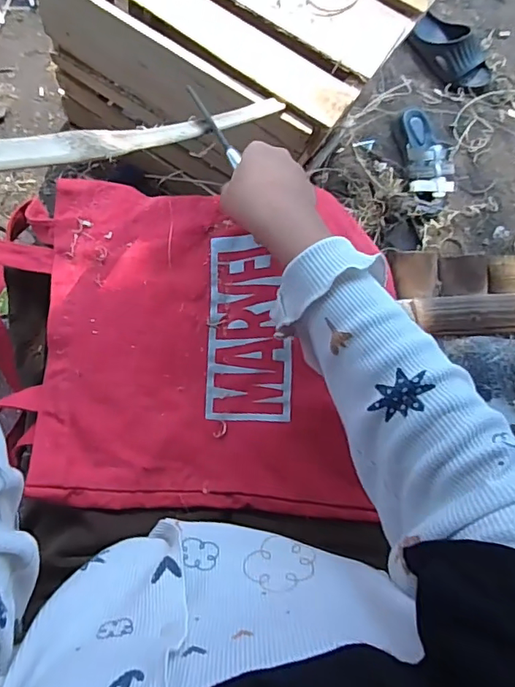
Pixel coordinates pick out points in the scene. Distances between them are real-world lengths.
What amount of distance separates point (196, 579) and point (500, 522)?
20.1 cm

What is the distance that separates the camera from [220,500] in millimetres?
451

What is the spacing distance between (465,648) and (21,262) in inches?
16.92

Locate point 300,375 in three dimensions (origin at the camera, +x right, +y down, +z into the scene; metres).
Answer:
(0.036, 0.026, 0.459)

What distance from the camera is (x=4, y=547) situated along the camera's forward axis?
29.2 cm

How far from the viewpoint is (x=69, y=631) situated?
0.312 m

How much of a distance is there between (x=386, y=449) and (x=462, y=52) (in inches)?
45.54

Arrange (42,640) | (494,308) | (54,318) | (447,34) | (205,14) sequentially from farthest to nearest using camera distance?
(447,34) → (205,14) → (494,308) → (54,318) → (42,640)

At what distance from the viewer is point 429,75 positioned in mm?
1167

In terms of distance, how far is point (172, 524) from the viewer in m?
0.402

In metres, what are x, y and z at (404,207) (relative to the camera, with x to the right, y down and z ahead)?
(0.297, -0.284, 1.075)

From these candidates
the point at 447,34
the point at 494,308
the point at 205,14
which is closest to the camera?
the point at 494,308

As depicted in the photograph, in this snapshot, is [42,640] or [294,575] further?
[294,575]

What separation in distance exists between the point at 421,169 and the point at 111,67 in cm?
67.2

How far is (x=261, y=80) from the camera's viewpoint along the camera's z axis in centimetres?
65.9

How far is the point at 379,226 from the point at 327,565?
82.3 centimetres

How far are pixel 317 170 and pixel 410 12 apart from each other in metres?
0.391

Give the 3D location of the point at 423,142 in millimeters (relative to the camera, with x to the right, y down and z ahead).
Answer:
(352, -437, 1118)

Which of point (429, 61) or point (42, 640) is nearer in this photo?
point (42, 640)

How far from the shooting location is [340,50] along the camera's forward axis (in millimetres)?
683

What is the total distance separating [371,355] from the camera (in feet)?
1.134

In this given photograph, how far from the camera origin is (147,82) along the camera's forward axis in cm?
78.3

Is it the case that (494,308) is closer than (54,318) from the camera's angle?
No
